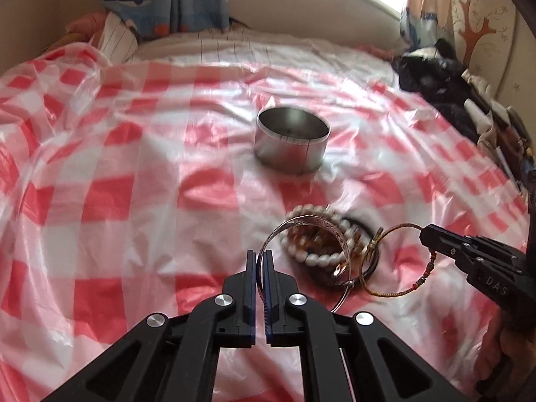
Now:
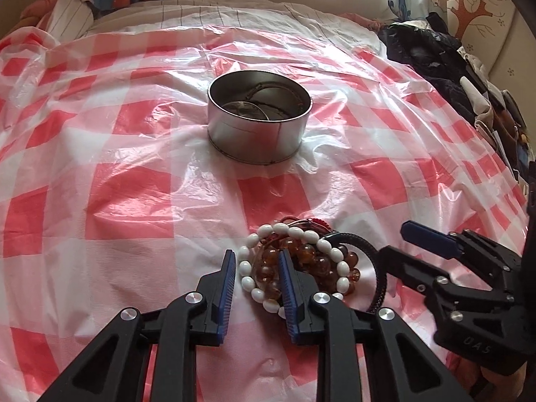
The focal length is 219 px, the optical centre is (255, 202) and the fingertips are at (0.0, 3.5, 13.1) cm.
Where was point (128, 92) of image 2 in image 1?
[190, 116]
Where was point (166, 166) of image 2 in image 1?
[229, 168]
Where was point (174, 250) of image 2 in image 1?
[239, 220]
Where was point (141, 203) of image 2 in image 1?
[215, 189]
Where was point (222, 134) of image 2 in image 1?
[266, 152]
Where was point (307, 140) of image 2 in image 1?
[327, 158]
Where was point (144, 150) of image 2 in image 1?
[212, 156]
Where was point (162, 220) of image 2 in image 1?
[230, 201]
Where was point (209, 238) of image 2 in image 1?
[262, 215]
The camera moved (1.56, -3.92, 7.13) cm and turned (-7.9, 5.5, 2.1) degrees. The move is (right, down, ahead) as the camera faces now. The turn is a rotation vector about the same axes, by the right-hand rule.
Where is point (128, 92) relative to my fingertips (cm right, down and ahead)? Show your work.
Match in image 1: (190, 116)
Lens distortion: too large to triangulate
Estimated depth ~ 19.7 cm
Right of the camera ~ -14.6 cm
Down from the camera ~ -12.6 cm
From the fingertips = (right, down, depth) - fingertips = (-14.6, -12.6, 19.7) - (0.0, 3.5, 13.1) = (-14.6, -16.1, 6.6) cm
Is that point where the fingertips would close? no
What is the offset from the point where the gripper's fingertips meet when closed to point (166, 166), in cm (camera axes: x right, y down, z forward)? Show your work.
Match in image 1: (229, 168)
Lens distortion: too large to triangulate
Estimated depth ~ 15.6 cm
Right of the camera ~ -6.8 cm
Down from the camera ~ -2.7 cm
From the fingertips = (right, down, depth) - fingertips = (-6.8, -2.7, 15.6) - (0.0, 3.5, 13.1) = (-6.8, -6.2, 2.5) cm
Is that point where the fingertips would close? no
